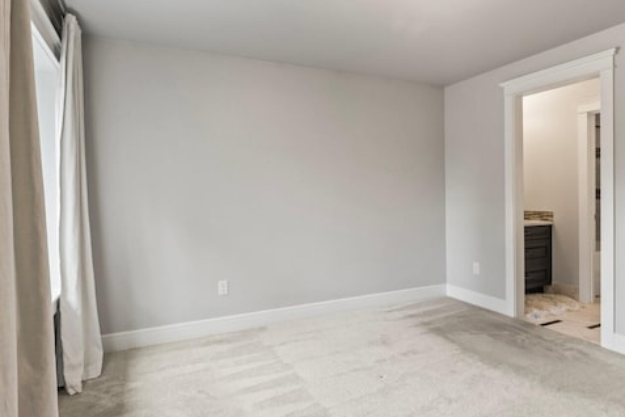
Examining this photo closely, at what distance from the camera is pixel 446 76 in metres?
4.03

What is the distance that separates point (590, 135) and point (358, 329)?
322 centimetres

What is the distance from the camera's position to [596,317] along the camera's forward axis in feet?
12.3

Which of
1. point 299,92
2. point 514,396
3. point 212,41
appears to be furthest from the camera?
point 299,92

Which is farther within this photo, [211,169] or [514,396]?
[211,169]

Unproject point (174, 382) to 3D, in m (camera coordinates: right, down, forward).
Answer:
(-0.84, 1.06, 2.62)

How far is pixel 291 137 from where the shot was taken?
3.69 metres

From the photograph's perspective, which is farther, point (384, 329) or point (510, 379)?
point (384, 329)

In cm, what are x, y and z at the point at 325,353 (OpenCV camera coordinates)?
(10, 103, 299)

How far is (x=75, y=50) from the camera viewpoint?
2.67 meters

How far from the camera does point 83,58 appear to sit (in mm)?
2999

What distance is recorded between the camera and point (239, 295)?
353cm

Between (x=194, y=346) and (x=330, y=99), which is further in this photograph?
(x=330, y=99)

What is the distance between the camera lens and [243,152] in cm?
350

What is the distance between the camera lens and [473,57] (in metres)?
3.43

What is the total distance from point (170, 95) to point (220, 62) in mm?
496

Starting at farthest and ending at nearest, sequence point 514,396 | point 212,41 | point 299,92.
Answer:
point 299,92, point 212,41, point 514,396

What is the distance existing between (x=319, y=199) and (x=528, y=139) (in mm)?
2958

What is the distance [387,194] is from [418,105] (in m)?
1.02

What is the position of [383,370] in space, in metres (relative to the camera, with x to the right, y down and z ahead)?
(0.46, 1.04, 2.70)

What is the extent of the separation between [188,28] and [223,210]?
1.40 meters

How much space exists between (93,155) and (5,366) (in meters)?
2.62

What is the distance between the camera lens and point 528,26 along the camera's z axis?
9.17 feet
